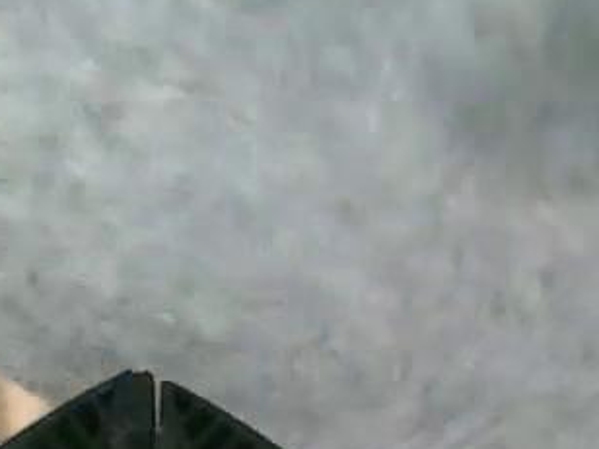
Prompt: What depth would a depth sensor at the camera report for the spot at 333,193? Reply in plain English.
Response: Close to 7.5 inches.

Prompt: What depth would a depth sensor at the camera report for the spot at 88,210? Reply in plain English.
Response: Close to 7.7 inches.

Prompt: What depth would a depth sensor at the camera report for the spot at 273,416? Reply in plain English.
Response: Close to 8.8 inches.

